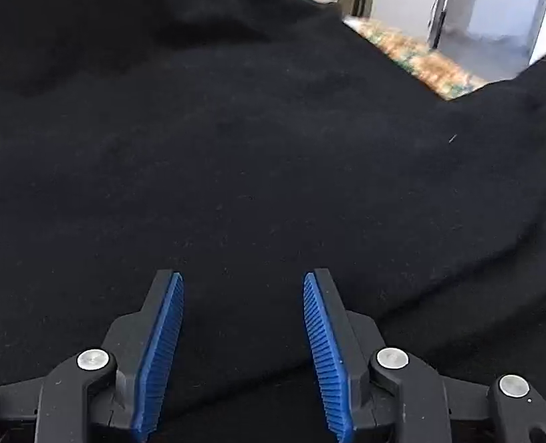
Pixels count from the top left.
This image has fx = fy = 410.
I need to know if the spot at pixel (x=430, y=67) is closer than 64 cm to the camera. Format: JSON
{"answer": true}
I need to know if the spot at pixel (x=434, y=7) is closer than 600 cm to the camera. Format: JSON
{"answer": true}
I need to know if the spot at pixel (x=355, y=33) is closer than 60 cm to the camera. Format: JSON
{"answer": true}
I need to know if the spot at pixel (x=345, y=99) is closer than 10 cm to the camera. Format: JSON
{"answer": false}
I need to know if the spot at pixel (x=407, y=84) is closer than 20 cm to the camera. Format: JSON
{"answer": false}
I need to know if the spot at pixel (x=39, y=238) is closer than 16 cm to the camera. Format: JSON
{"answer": true}
